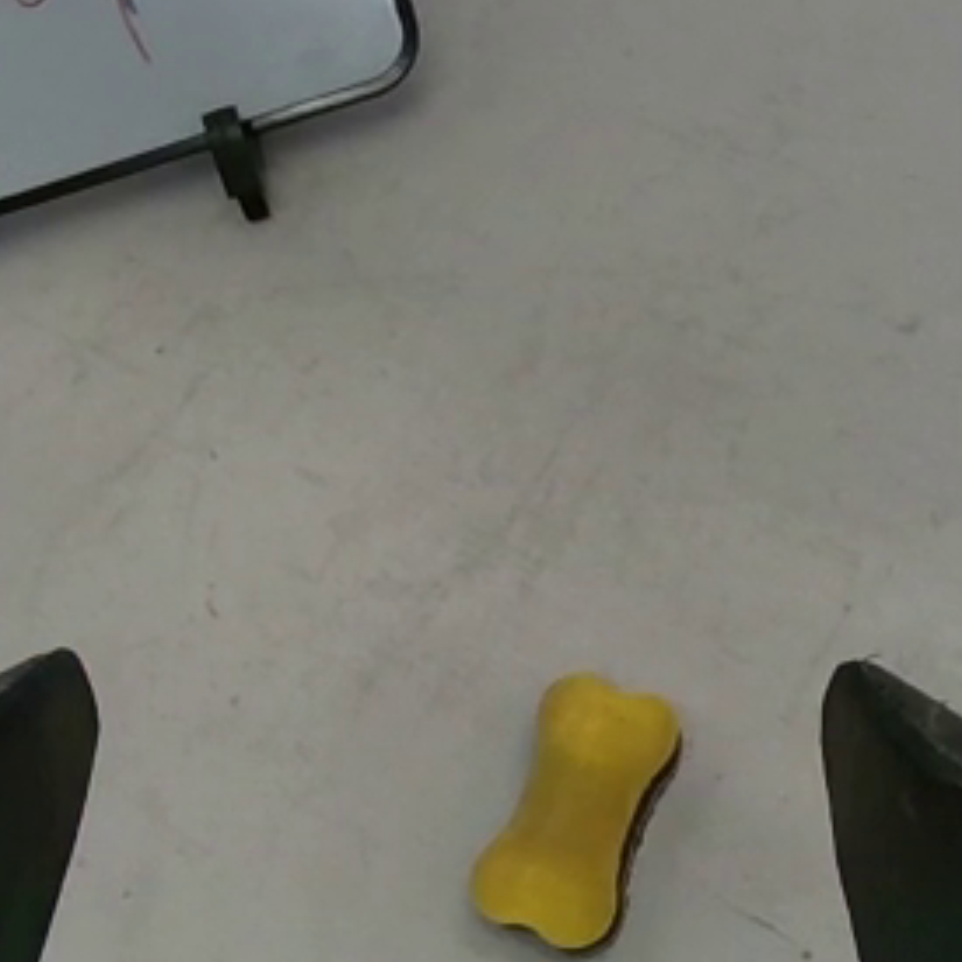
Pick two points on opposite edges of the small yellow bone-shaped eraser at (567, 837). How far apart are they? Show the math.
Physical size ≈ 6.9 cm
Edges: (534, 932), (619, 692)
Size in pixels = sqrt((619 - 534)^2 + (932 - 692)^2) = 255 px
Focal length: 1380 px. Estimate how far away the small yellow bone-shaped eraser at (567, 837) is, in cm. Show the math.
Distance from the camera = focal length * physical size / size in pixels = 1380 * 6.9 / 255 = 37.3 cm
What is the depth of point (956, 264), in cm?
44.0
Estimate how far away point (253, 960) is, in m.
0.390
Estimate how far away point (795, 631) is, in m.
0.398
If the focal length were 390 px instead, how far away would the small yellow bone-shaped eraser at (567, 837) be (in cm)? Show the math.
Distance from the camera = focal length * physical size / size in pixels = 390 * 6.9 / 255 = 10.6 cm
